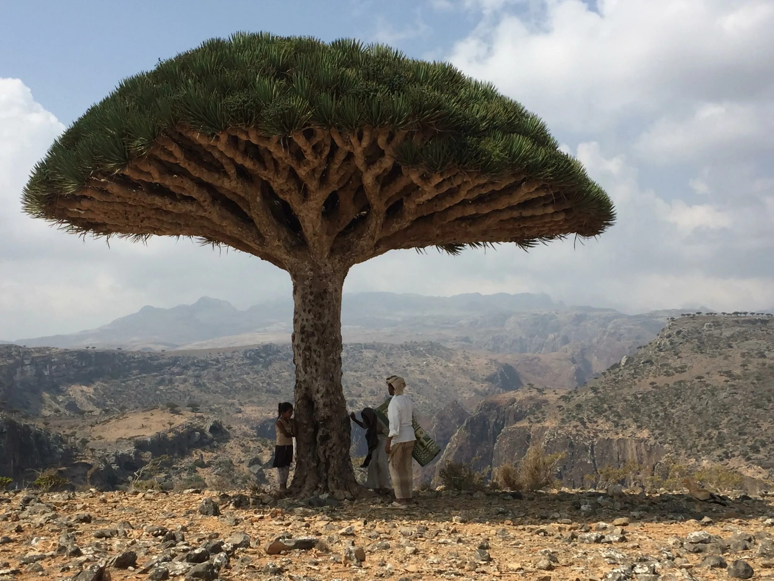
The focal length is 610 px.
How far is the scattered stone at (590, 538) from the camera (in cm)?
561.7
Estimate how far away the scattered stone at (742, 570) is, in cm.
453.5
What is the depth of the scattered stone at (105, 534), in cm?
549.6
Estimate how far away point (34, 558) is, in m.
4.652
